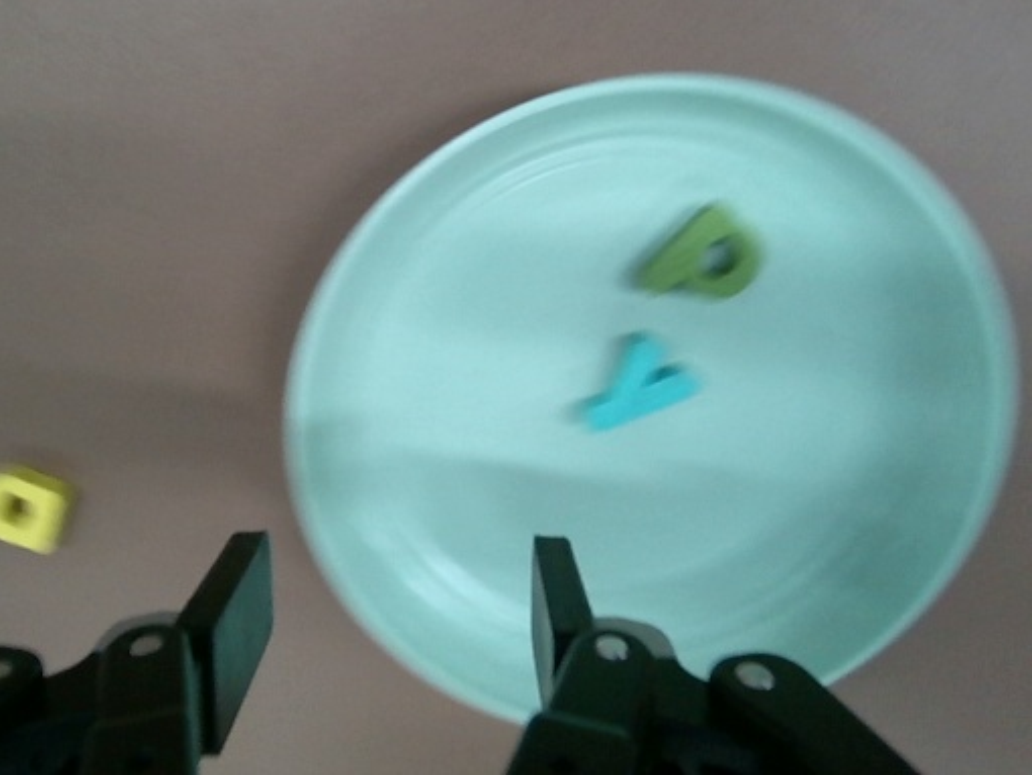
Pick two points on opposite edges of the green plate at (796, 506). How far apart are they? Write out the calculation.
Actual size ~ 19.8 cm
Edges: (288, 431), (1013, 346)
Size in pixels = sqrt((1013 - 288)**2 + (431 - 346)**2) = 730 px
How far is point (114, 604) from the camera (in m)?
0.267
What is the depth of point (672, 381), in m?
0.233
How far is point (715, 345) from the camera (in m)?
0.234
